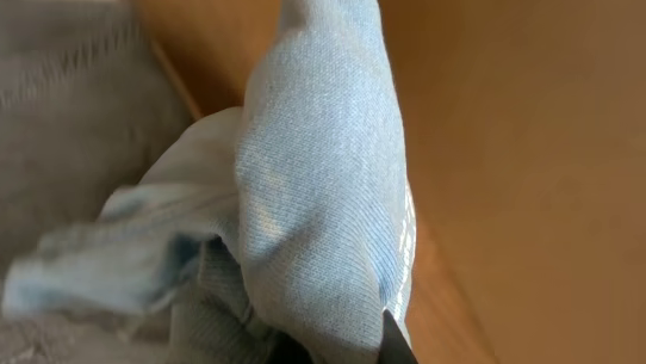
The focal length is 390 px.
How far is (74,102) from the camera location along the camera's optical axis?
0.216 meters

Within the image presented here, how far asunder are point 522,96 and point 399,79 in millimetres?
115

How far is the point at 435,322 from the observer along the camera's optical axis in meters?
0.413

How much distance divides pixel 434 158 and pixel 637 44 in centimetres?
18.6

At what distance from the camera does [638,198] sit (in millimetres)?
216

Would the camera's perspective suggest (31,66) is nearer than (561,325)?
Yes

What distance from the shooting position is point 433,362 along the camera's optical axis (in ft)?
1.344

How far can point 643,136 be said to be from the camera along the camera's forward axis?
19.6 centimetres

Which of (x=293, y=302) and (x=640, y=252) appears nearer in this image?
(x=293, y=302)

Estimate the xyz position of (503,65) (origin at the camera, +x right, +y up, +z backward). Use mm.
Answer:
(115, 75, -242)

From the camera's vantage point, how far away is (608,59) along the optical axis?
190 mm

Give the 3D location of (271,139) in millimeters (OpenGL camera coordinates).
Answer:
(-11, 9, -81)

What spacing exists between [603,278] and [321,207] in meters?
0.284

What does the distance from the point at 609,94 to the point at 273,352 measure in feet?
0.726

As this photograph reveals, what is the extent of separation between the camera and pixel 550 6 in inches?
7.88

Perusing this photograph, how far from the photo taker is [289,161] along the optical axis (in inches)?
3.16

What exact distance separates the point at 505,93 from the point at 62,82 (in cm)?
26.4

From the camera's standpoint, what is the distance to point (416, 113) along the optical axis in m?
0.339

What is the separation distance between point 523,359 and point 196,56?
17.58 inches

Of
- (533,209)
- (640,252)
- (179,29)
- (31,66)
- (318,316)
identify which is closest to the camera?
(318,316)

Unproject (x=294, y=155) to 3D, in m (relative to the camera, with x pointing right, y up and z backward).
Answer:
(-0.006, 0.005, -0.081)

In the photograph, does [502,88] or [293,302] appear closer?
[293,302]

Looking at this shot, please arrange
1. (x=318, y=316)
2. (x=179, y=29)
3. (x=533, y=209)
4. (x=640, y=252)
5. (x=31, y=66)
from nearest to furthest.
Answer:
(x=318, y=316)
(x=31, y=66)
(x=640, y=252)
(x=533, y=209)
(x=179, y=29)
